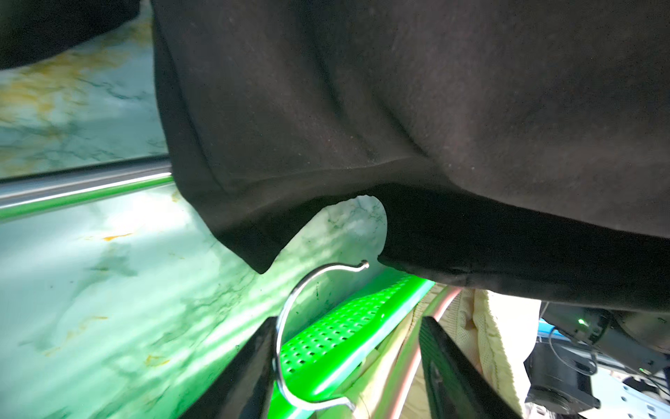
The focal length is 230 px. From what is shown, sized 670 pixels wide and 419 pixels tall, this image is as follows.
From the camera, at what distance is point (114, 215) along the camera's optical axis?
0.136 m

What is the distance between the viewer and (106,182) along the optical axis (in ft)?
0.350

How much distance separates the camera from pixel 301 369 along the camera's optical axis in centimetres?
11.5

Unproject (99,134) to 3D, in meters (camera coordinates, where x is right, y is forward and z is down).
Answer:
(-0.141, 0.133, -0.033)

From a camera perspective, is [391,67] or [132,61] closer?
[391,67]

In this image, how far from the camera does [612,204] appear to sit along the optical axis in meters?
0.077

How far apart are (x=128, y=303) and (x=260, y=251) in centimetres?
7.7

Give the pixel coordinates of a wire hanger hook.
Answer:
(282,320)

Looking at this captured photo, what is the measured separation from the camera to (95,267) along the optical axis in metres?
0.129

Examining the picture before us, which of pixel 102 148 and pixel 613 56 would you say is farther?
pixel 102 148

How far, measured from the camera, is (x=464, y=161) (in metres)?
0.079

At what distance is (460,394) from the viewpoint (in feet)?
0.196

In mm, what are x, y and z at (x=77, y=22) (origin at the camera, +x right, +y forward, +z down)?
(-131, 114, -79)

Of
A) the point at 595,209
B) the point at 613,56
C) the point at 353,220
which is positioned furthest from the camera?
the point at 353,220

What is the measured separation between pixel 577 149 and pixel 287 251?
19.1cm

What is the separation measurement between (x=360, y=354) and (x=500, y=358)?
6.50 inches

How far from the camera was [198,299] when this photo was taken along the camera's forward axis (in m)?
0.159

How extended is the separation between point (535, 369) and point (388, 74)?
549 mm
